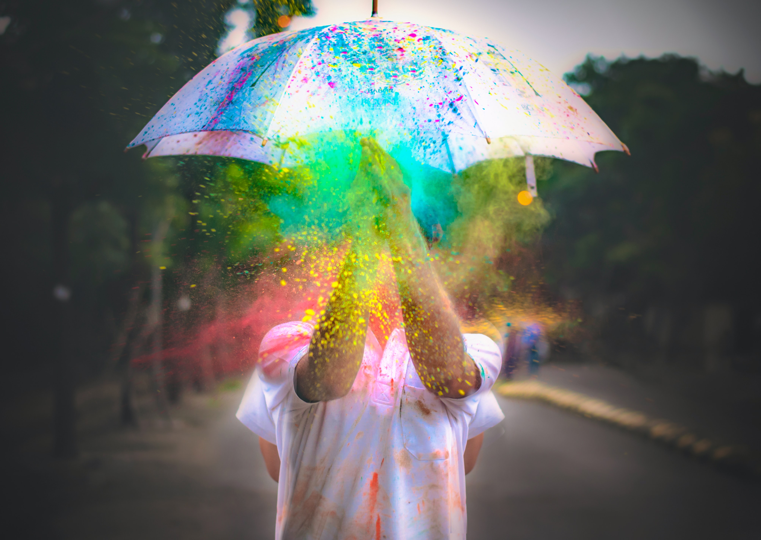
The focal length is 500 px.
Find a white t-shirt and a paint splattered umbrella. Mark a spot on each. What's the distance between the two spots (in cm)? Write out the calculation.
White t-shirt: at (369, 443), depth: about 92.3 cm
Paint splattered umbrella: at (379, 101), depth: about 92.7 cm
Gap in the image plane: about 63.2 cm
Depth gap = 92.7 - 92.3 = 0.4 cm
Total distance = sqrt(gap in the image plane^2 + depth gap^2) = sqrt(63.2^2 + 0.4^2) = 63.2 cm
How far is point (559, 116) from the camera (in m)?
0.92
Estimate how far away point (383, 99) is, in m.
0.93
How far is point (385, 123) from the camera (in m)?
0.92
